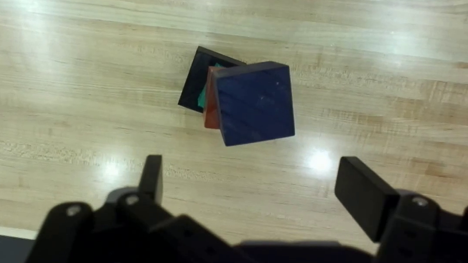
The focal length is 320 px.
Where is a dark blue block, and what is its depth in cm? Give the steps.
Location: (252, 86)
Opposite edges: (218, 107), (292, 98)
Span in pixels = sqrt((292 - 218)^2 + (107 - 98)^2) = 75 px
Real span ≈ 5.1 cm
Depth = focal length * real span / span in pixels = 320 * 5.1 / 75 = 21.8 cm
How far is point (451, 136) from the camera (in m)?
0.427
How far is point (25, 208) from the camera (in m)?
0.515
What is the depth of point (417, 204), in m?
0.112
